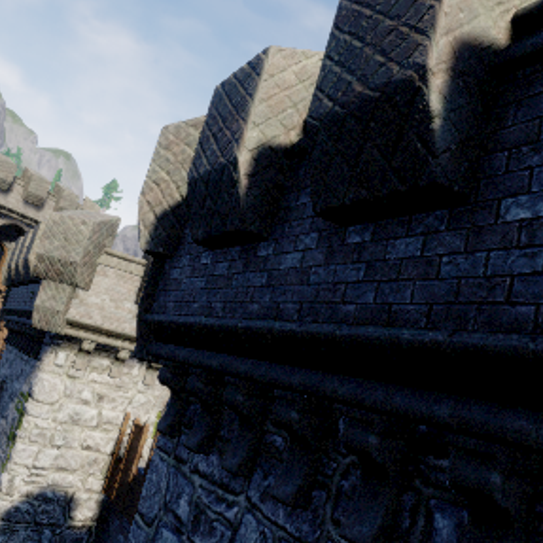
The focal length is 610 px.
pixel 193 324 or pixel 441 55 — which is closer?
pixel 441 55

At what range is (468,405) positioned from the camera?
3.06 m

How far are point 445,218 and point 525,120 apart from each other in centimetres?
71

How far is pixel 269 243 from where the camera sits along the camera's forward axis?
565cm

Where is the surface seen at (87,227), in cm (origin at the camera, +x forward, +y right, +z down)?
(1678, -478, -117)

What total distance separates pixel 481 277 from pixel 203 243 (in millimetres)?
3928

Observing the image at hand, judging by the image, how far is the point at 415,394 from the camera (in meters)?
3.45

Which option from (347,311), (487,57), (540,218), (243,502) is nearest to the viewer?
(540,218)

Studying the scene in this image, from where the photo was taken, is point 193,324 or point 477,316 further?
point 193,324

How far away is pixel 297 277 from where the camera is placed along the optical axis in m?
4.96

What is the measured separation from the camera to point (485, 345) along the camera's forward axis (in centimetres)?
290

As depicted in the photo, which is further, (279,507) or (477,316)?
(279,507)

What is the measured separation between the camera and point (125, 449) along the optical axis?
16.8 meters

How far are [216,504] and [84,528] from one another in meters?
13.2

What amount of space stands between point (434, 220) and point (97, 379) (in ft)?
51.1

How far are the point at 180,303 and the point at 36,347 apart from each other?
1211cm

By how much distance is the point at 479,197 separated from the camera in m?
3.36

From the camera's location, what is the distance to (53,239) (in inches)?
669

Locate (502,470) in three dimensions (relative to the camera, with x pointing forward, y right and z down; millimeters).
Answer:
(2879, 1152, 982)

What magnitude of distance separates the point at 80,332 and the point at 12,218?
91.6ft

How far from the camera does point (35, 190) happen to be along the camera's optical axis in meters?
42.0

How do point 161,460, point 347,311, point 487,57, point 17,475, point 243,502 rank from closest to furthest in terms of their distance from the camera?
point 487,57
point 347,311
point 243,502
point 161,460
point 17,475

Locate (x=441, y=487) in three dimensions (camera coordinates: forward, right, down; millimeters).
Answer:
(3566, 1046, 1306)
